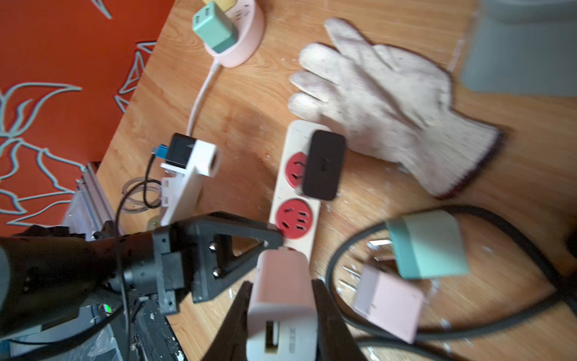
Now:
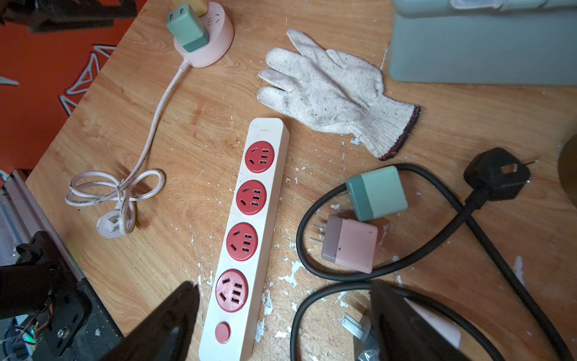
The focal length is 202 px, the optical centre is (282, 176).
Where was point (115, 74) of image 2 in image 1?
[156, 74]
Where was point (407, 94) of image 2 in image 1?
[488, 108]
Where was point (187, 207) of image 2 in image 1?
hidden
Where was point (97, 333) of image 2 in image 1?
[152, 317]
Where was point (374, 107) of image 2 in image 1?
[435, 127]
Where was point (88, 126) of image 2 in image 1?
[136, 127]
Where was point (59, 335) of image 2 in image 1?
[126, 313]
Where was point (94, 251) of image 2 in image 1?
hidden
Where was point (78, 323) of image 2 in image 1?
[138, 305]
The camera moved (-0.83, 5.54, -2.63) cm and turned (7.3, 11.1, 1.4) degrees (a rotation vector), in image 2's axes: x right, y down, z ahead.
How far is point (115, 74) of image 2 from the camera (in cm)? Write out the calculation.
Match in image 1: (156, 74)
Lens distortion: small, but non-square pixels can throw off triangulation
Depth ≈ 42.7 cm
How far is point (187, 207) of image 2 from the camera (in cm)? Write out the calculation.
Match in image 1: hidden, so can't triangulate
Depth ≈ 28.4 cm
